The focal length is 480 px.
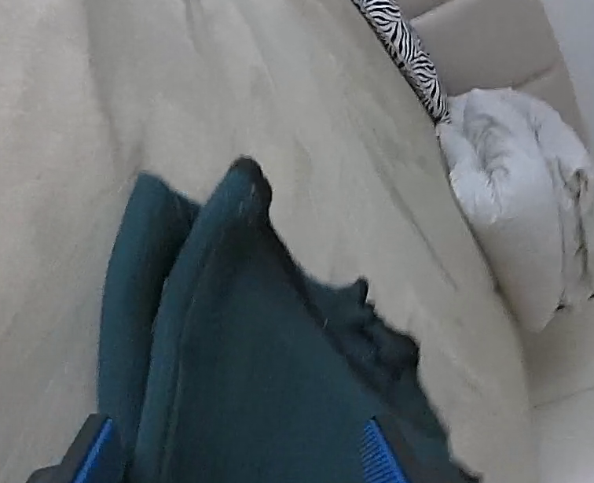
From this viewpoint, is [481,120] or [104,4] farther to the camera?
[481,120]

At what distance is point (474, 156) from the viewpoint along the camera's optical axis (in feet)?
4.38

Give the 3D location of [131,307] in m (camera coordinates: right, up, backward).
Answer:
(-0.054, -0.021, -0.153)

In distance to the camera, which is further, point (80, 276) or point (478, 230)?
point (478, 230)

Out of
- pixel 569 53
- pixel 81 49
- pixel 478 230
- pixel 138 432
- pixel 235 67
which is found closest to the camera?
pixel 138 432

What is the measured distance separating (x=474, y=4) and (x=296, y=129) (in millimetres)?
1532

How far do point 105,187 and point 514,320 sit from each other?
5.048 feet

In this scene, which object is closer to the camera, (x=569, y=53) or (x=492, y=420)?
(x=492, y=420)

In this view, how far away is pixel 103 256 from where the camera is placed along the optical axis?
169 millimetres

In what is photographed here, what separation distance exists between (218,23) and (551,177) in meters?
1.13

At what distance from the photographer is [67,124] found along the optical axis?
0.577ft

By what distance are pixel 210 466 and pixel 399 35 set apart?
58.00 inches

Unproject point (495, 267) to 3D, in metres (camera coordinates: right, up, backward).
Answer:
(0.566, -0.060, -1.307)

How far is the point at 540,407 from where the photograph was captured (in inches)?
74.38

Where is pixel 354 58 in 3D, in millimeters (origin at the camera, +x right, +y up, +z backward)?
(109, 328, -831)

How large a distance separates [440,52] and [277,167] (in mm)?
1571

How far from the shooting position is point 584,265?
4.372ft

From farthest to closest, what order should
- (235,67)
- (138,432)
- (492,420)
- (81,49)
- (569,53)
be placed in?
(569,53) > (492,420) > (235,67) > (81,49) > (138,432)

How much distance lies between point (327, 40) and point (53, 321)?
25.49 inches

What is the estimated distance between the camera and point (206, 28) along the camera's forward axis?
0.33m

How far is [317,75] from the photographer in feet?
1.77

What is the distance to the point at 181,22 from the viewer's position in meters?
0.30

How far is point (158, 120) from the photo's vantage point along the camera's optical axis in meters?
0.23
